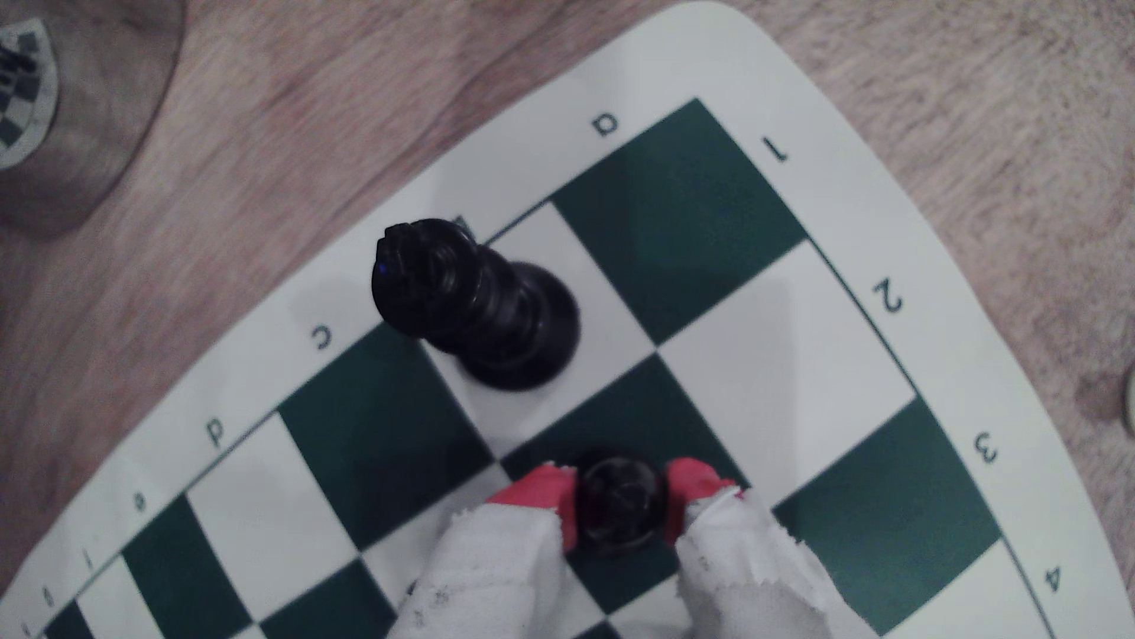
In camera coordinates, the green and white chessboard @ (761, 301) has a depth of 135 mm.
